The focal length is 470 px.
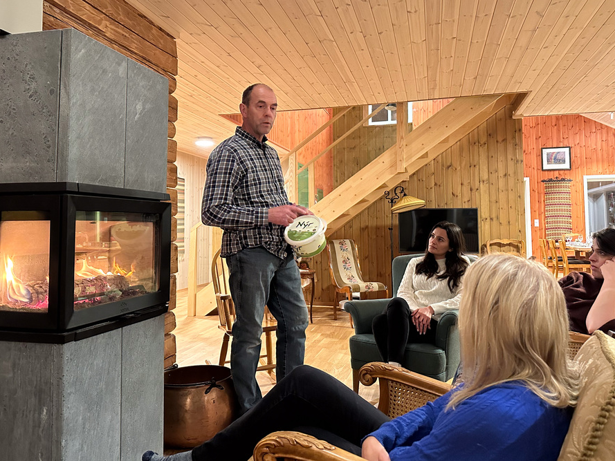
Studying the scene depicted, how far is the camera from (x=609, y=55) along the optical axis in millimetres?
3680

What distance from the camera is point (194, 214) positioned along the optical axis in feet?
28.6

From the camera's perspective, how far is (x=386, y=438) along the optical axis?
3.60ft

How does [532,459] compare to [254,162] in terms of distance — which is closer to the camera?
[532,459]

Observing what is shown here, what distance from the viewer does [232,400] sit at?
2.19m

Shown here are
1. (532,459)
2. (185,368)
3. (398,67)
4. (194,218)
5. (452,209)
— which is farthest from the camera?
(194,218)

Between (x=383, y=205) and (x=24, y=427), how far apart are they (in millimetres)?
5702

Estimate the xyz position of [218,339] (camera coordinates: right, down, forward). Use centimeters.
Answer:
(-87, 107, 461)

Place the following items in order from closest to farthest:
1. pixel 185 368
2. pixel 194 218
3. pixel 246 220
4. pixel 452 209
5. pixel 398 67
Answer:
pixel 246 220
pixel 185 368
pixel 398 67
pixel 452 209
pixel 194 218

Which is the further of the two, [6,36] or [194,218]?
[194,218]

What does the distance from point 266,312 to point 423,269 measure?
1.39 m

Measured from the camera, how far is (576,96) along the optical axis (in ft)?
15.7

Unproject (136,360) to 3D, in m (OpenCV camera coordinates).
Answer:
(-0.66, 0.50, 1.83)

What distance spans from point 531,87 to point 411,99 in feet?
3.62

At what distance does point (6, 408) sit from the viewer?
1.50 meters

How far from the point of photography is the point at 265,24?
3014 millimetres

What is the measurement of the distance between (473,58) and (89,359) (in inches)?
133

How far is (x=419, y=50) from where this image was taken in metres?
3.44

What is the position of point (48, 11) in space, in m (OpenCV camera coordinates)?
(-1.18, -1.00, 2.15)

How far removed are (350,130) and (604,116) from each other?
569 centimetres

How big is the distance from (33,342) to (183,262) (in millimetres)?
7172

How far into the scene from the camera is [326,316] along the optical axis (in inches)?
241
